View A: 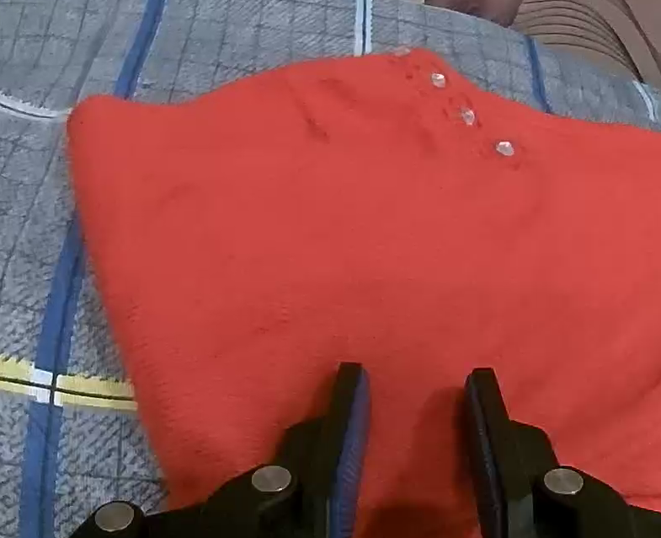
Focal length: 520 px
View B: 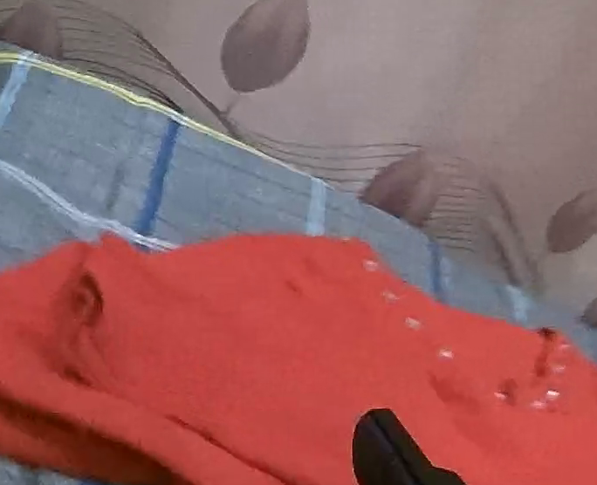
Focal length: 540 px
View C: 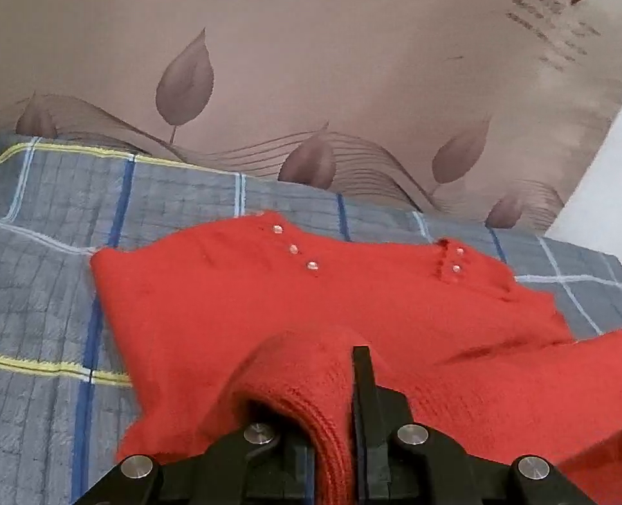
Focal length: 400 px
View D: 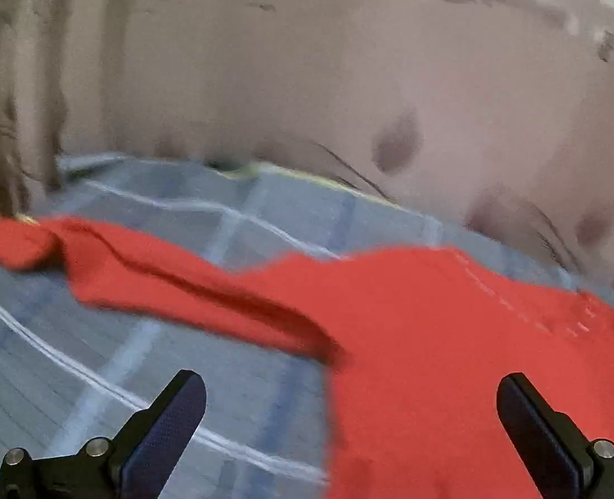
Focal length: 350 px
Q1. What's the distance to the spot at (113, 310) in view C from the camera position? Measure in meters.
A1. 0.213 m

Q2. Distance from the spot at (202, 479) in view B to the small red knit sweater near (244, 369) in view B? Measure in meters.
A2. 0.066 m

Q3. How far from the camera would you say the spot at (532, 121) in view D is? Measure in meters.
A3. 0.315 m

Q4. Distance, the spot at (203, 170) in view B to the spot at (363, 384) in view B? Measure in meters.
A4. 0.161 m

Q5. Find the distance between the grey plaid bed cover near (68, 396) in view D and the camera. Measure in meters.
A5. 0.145 m

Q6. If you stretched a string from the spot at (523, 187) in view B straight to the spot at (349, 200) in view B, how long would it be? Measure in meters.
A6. 0.143 m

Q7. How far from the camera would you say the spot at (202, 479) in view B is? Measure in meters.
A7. 0.141 m

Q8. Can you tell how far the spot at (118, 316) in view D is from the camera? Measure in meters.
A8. 0.204 m

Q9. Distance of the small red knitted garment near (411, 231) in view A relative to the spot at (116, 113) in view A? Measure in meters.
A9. 0.101 m

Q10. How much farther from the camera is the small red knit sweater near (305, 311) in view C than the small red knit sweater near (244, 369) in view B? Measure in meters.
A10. 0.061 m

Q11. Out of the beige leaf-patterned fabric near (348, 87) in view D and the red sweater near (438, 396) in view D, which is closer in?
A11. the red sweater

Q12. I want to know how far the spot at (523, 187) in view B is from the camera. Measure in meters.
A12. 0.396 m

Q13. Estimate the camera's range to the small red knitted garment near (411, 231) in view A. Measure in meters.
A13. 0.160 m

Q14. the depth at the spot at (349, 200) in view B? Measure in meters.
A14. 0.383 m

